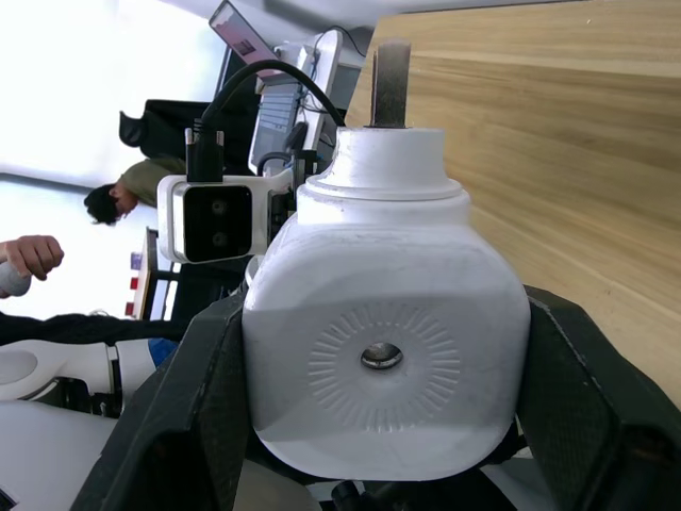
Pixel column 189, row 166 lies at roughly 22.3cm from the camera.
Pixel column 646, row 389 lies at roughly 6.0cm from the camera.
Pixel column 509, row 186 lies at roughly 37.9cm from the camera.
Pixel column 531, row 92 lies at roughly 37.3cm from the camera.
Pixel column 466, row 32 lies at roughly 46.3cm from the camera.
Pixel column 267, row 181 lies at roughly 23.8cm from the camera.
